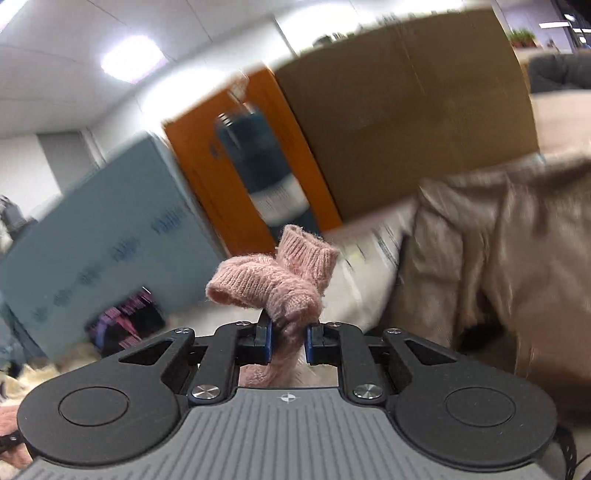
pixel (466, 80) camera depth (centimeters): 31
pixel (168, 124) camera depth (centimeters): 37
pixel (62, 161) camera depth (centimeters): 256
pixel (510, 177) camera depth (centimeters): 19
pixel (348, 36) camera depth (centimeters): 32
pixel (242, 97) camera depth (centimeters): 35
